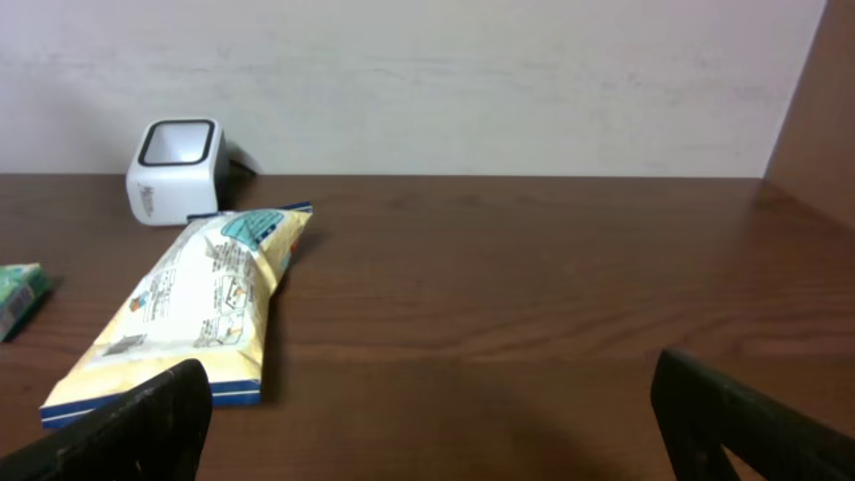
If I drag the green packet located at (x=22, y=278) straight toward the white printed packet located at (x=191, y=314), which way does it move in the image, right or left?
Answer: Right.
If this camera image were flipped horizontally once, which side of the white printed packet located at (x=191, y=314) would the green packet located at (x=22, y=278) be on: right or left?
Answer: Right.
